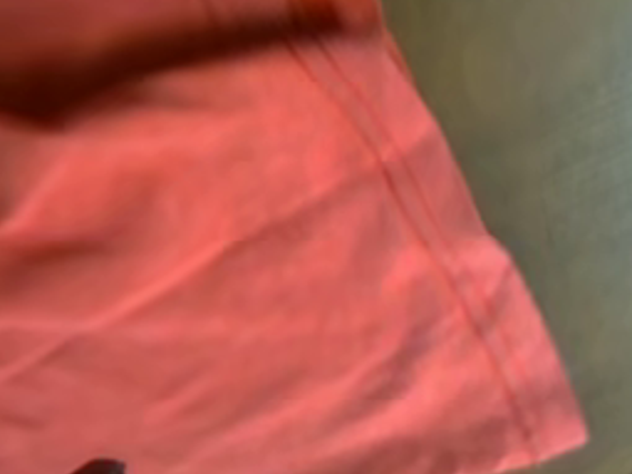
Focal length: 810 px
Prompt: Depth ordering question: pixel column 256, row 408 in front of pixel column 464, row 102 relative to the camera?
Response: no

Prompt: Pixel column 558, row 296 — depth? (Unit: mm) A rough figure will do. Say it as you would aloud.
Response: two hundred thirty-four millimetres

Prompt: Depth reading at pixel column 58, row 125? (Unit: mm) A rough figure will do. Say it as you would aloud.
Response: two hundred thirteen millimetres

